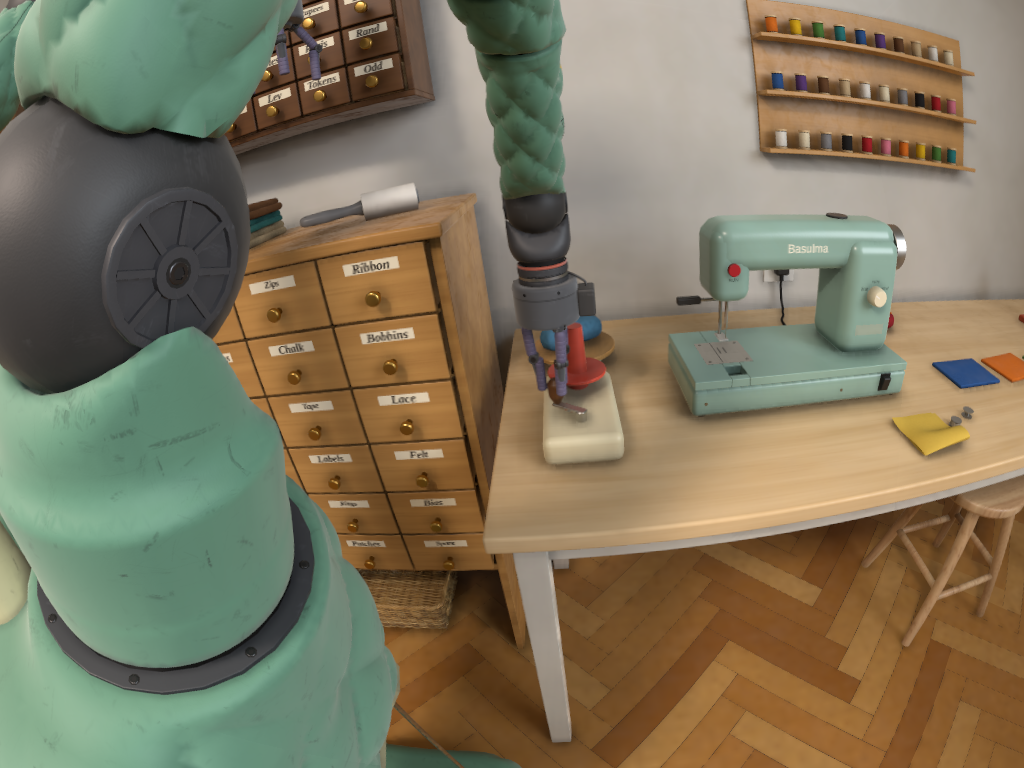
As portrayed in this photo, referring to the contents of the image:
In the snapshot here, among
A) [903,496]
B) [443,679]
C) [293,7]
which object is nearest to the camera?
[293,7]

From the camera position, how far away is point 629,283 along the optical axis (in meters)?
1.104

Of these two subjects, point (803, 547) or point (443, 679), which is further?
point (803, 547)

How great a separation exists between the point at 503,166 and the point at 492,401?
62.7 centimetres

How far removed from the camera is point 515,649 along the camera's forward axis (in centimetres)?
118.8

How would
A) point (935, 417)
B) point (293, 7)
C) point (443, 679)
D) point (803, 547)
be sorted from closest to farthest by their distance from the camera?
1. point (293, 7)
2. point (935, 417)
3. point (443, 679)
4. point (803, 547)

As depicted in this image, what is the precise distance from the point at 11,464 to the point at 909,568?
179.5 cm

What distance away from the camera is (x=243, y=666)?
173 mm

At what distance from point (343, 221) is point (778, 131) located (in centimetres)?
94.0

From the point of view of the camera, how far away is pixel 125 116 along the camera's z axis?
8.9 centimetres

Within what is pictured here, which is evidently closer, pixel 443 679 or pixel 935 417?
pixel 935 417

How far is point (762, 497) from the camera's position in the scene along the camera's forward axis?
55.0cm

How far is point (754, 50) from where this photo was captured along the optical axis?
81.3cm

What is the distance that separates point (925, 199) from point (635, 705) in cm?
147.4

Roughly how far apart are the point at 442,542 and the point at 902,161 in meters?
1.368

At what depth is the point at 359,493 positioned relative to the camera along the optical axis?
3.055ft

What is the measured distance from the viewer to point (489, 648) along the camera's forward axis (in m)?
1.200

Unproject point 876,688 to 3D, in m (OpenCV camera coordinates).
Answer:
(0.906, 0.757, 0.832)

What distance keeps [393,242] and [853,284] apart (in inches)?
27.96

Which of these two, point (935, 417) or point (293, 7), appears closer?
point (293, 7)

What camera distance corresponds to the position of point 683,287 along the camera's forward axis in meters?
1.098

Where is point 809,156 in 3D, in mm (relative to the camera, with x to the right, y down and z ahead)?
(685, -524, 917)

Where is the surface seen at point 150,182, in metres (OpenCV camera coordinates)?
(-0.097, -0.054, 0.101)
